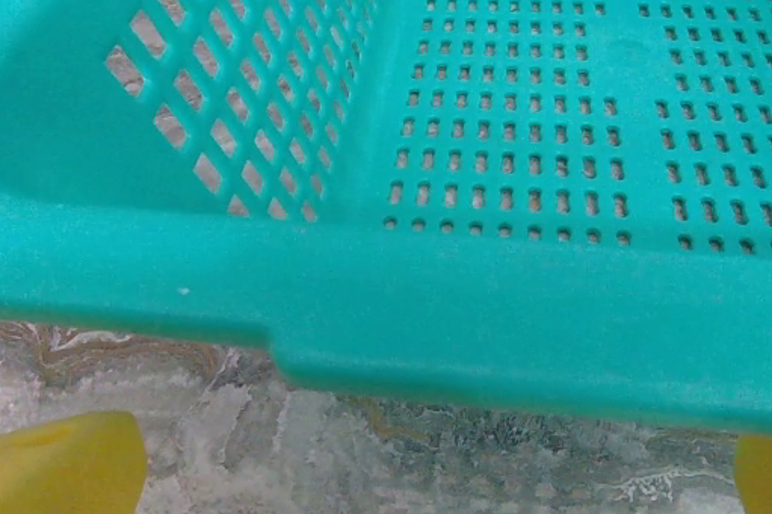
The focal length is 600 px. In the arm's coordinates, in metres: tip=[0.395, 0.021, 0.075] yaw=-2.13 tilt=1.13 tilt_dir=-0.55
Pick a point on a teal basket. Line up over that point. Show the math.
Teal basket: at (537, 135)
Where the gripper would land: (437, 446)
Error right in the picture ≈ 0.034 m
Error up in the picture ≈ 0.128 m
Picture right, in the arm's axes = (cos(yaw), sin(yaw)) = (cos(-2.13), sin(-2.13)) = (-0.531, -0.848)
Picture up, in the arm's axes = (-sin(yaw), cos(yaw)) = (0.848, -0.531)
Move = error right · picture right + error up · picture up = 0.034 · (-0.531, -0.848) + 0.128 · (0.848, -0.531) = (0.090, -0.097) m
Target = tip + move = (0.395, 0.021) + (0.090, -0.097) = (0.485, -0.076) m
Length of the move = √(0.090² + (-0.097)²) = 0.132 m
Already lined up (within 0.02 m)? 0.132 ≥ 0.02, so no
